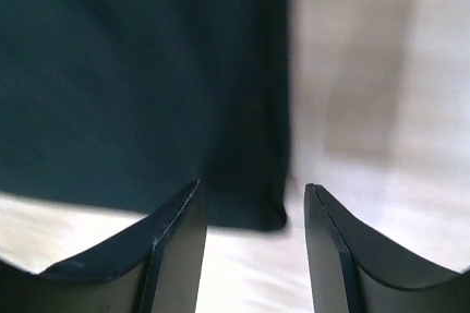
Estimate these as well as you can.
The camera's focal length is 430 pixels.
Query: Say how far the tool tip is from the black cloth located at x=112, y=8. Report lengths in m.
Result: 0.084
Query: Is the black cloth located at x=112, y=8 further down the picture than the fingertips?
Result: no
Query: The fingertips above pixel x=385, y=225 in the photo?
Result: yes
